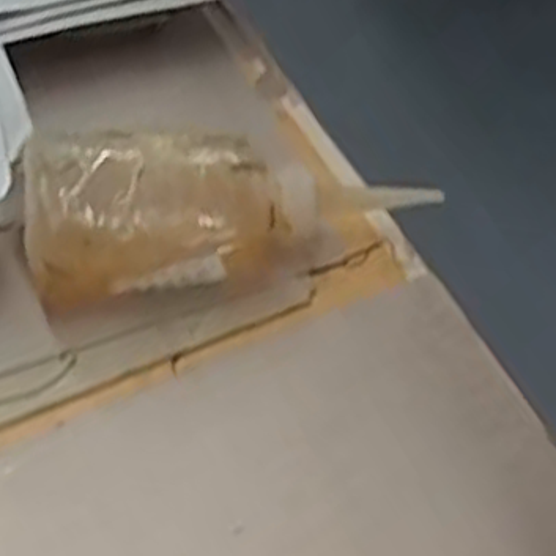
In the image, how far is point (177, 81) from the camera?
1.700 feet

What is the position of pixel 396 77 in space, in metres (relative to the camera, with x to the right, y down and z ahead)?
(0.172, -0.292, 1.574)

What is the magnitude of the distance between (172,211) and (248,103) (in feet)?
0.449

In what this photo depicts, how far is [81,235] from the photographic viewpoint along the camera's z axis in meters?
0.401

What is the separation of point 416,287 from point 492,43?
1.233m

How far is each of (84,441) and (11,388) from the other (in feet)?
0.123

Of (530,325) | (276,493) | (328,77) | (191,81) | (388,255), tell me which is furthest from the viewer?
(530,325)

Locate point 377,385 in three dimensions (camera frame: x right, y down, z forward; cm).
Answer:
(3.8, 4.1, 42.8)

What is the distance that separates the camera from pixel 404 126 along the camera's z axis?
160.9cm

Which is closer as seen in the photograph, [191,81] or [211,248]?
[211,248]

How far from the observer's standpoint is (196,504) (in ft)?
1.296

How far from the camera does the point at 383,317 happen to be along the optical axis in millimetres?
446

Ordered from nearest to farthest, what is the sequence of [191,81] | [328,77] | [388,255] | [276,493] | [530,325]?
[276,493] < [388,255] < [191,81] < [328,77] < [530,325]

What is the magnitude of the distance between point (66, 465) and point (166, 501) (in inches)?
1.62

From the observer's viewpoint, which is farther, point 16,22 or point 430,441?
point 16,22

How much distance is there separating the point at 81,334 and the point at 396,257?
0.447 feet

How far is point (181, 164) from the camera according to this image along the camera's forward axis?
41.3 cm

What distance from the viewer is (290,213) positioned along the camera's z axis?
1.412ft

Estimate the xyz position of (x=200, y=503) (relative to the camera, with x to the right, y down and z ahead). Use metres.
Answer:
(-0.028, 0.081, 0.396)

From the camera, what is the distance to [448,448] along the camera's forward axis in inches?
16.54

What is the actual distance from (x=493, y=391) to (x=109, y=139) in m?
0.178

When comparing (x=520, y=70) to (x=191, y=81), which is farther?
(x=520, y=70)

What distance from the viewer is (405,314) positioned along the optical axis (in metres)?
0.446
